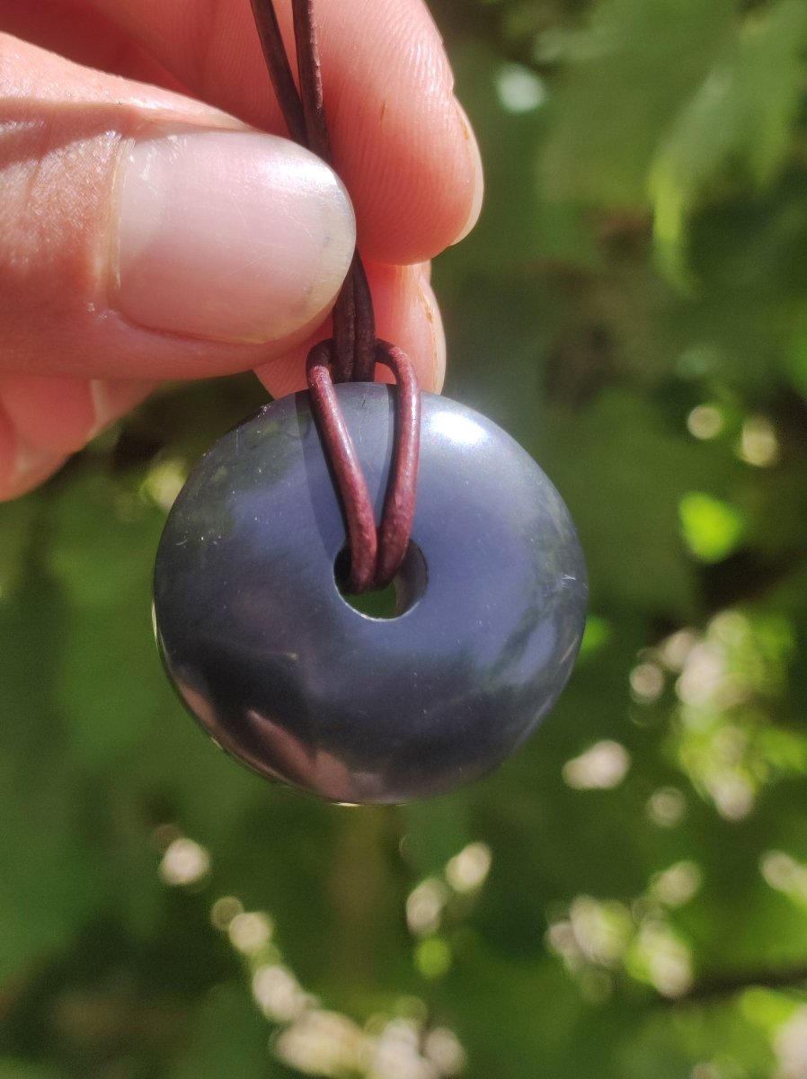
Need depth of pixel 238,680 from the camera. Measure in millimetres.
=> ~101 millimetres.
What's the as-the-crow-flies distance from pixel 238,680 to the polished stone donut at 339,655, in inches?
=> ~0.3 inches.
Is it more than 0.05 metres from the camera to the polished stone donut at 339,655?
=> Yes.
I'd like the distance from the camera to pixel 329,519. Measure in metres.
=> ~0.102 metres.
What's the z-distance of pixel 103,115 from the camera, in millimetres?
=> ~116 millimetres.
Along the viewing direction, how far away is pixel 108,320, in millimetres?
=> ~119 millimetres.
